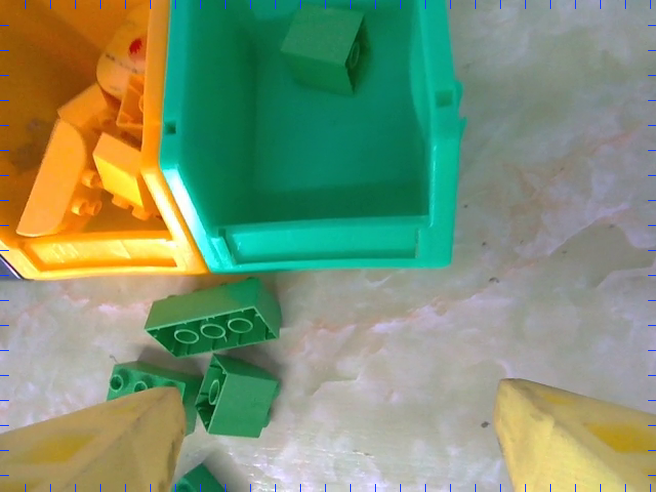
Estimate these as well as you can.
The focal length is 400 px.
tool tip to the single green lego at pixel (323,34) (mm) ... 192
